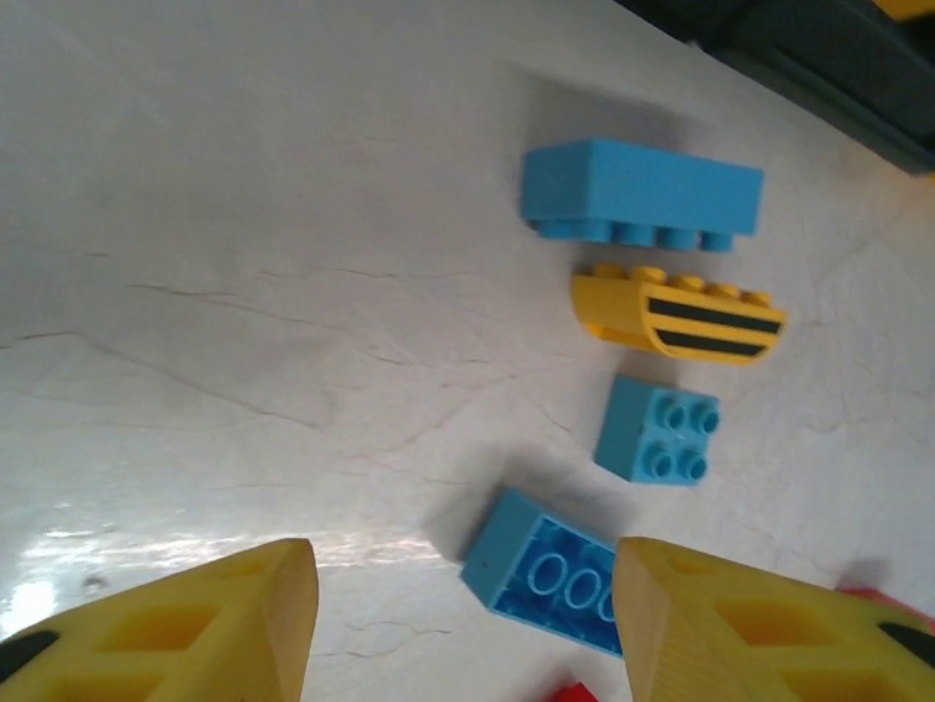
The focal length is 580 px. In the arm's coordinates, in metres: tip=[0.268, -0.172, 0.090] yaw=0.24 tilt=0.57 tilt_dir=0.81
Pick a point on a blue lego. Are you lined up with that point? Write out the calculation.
Blue lego: at (542, 575)
Where the gripper would land: (335, 446)
Gap right in the picture ≈ 0.057 m
Gap up in the picture ≈ -0.045 m
Picture right, in the arm's axes = (cos(yaw), sin(yaw)) = (cos(0.24), sin(0.24)) = (0.971, 0.238)
Picture up, in the arm's axes = (-sin(yaw), cos(yaw)) = (-0.238, 0.971)
Move = gap right · picture right + gap up · picture up = 0.057 · (0.971, 0.238) + (-0.045) · (-0.238, 0.971) = (0.066, -0.030) m
Goal = tip + move = (0.268, -0.172) + (0.066, -0.030) = (0.334, -0.202) m
Distance to move = √(0.066² + (-0.030)²) = 0.072 m
Lined up (within 0.02 m)? 0.072 ≥ 0.02, so no
